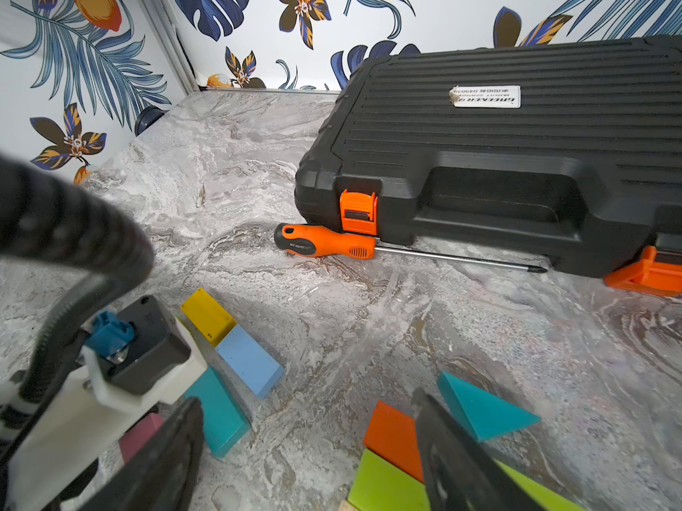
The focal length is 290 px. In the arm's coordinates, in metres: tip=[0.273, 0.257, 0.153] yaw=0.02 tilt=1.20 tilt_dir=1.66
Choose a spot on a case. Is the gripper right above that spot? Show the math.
Case: at (533, 146)
Spot straight below the gripper: (350, 471)
Error right in the image ~ 0.182 m
Error up in the image ~ 0.200 m
Image right, in the arm's axes = (cos(yaw), sin(yaw)) = (cos(0.02), sin(0.02)) = (1.000, 0.020)
Image up, in the arm's axes = (-sin(yaw), cos(yaw)) = (-0.020, 1.000)
Move = error right * image right + error up * image up = 0.182 * (1.000, 0.020) + 0.200 * (-0.020, 1.000) = (0.178, 0.204) m
Goal = tip + move = (0.273, 0.257) + (0.178, 0.204) = (0.451, 0.461) m
Distance to move = sqrt(0.178**2 + 0.204**2) = 0.271 m
Lined up (within 0.02 m)? 0.271 >= 0.02, so no
